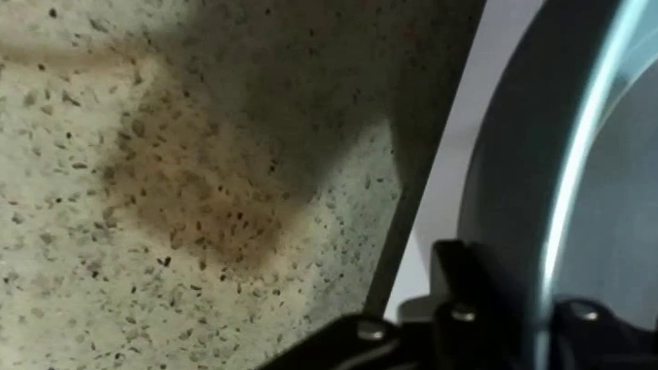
1. Estimate depth: point (344, 114).
[A] 137.0 cm [B] 48.1 cm [C] 81.2 cm [D] 28.5 cm
[D]
2. what is distance of point (530, 352) to the camera
[A] 12.7 cm [B] 23.6 cm
[A]
3. From the viewpoint of this shot, is point (474, 210) under 12 cm away?
[A] Yes [B] No
[B]
